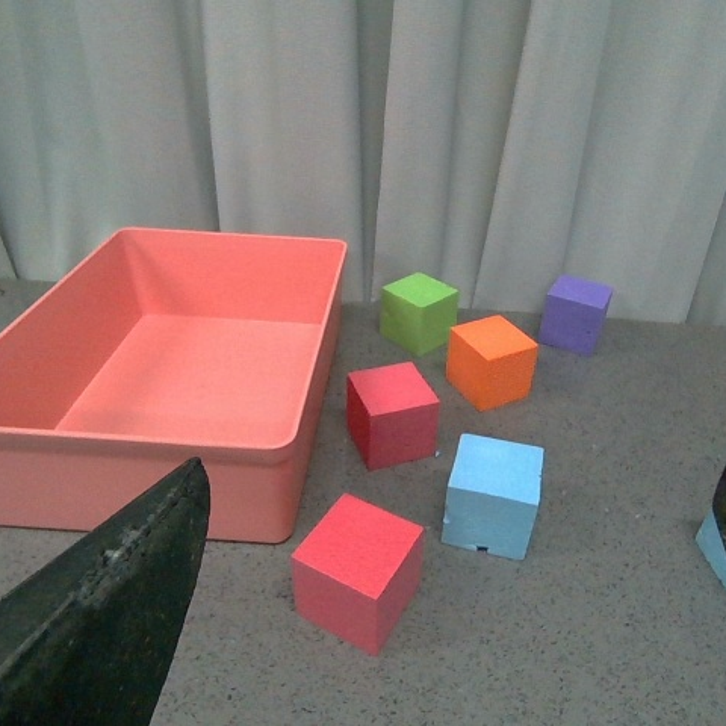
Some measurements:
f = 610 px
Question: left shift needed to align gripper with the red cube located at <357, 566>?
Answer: Yes

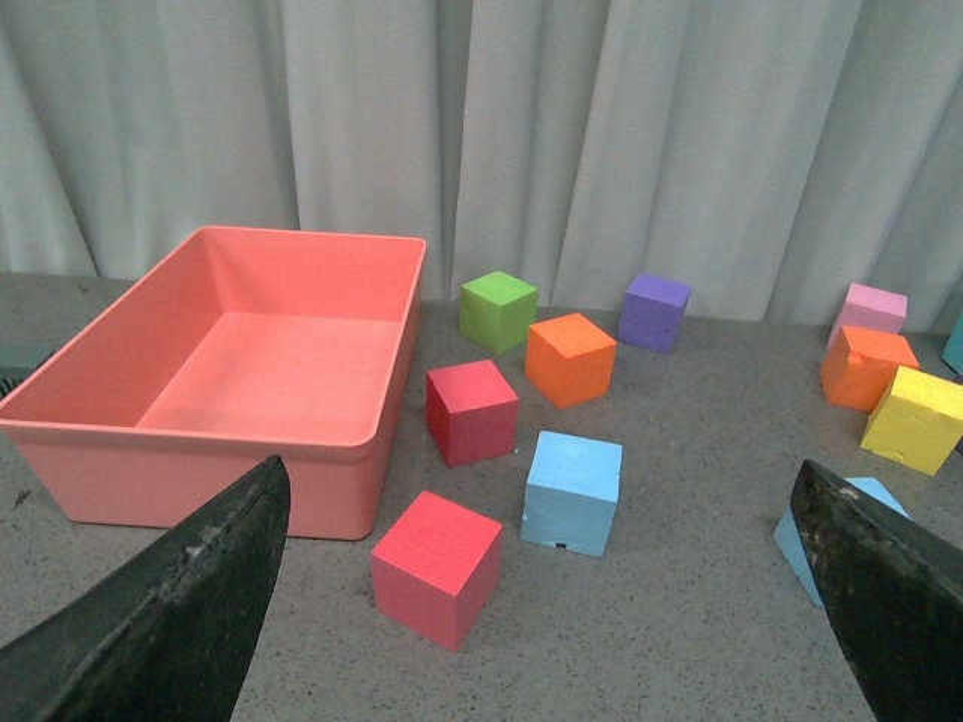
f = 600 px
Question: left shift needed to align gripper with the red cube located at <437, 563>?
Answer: Yes

